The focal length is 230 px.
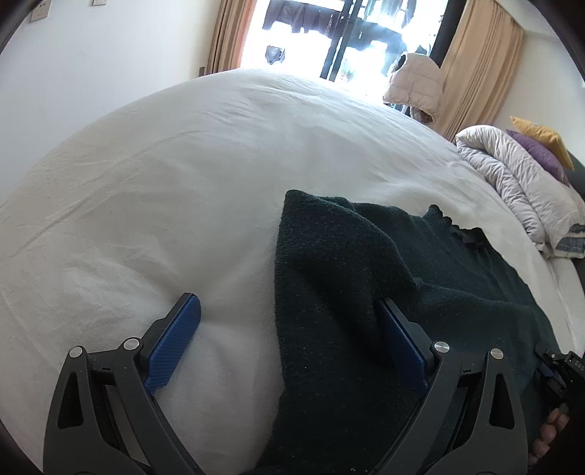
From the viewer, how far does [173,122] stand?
22.7 cm

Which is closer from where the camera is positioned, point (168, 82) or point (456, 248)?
point (456, 248)

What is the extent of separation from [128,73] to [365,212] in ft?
4.308

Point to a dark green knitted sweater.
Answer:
(365, 273)

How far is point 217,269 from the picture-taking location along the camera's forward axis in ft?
0.371

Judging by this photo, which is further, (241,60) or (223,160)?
(241,60)

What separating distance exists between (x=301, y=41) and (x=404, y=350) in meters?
3.379

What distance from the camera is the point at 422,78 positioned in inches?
47.51

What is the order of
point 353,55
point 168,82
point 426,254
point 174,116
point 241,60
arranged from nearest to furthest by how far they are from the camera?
point 426,254
point 174,116
point 168,82
point 241,60
point 353,55

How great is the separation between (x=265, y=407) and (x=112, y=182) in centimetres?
18.0

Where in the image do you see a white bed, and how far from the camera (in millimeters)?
[182, 175], 159 millimeters

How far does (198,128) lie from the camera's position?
228 mm

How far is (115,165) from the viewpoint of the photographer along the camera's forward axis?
0.490ft

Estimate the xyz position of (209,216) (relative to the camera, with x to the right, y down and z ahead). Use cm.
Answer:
(-4.8, -1.3, 13.6)

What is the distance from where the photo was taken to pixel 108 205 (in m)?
0.119

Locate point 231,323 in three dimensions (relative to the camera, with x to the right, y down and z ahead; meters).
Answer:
(-0.025, 0.040, 0.096)

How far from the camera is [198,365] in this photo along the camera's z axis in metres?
0.079

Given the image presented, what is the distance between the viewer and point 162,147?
183mm

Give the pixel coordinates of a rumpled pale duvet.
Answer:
(512,182)
